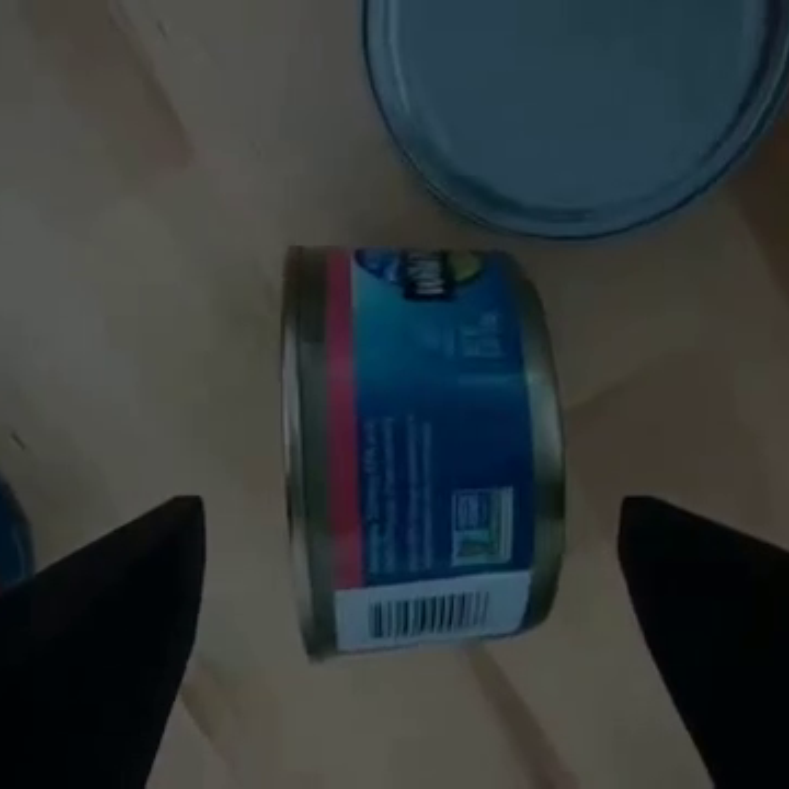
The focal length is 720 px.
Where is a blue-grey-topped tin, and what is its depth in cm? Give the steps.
Location: (575, 108)
Opposite edges: (384, 119), (772, 119)
Apparent span = 772 - 384 = 388 px
True span ≈ 7.4 cm
Depth = focal length × true span / apparent span = 720 × 7.4 / 388 = 13.7 cm
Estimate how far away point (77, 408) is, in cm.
19.4
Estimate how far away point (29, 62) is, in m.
0.172
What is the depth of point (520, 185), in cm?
14.0
